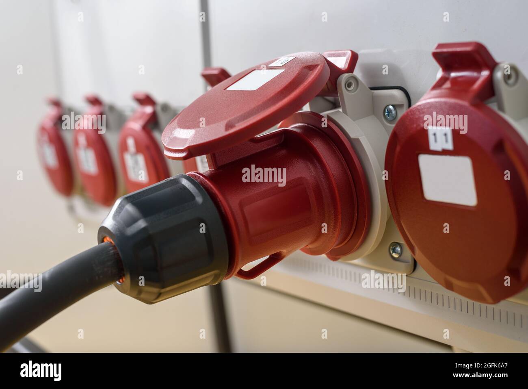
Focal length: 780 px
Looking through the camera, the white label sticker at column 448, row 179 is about 14.8 in away.
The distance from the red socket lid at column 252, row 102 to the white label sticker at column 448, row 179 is 4.0 in.
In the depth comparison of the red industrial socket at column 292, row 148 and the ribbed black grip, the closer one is the ribbed black grip.
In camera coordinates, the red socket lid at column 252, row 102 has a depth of 15.2 in.
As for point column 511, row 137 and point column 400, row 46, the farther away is point column 400, row 46.
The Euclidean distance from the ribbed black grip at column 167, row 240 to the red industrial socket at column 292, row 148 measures 3.8 in.
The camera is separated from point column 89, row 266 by 14.3 in.
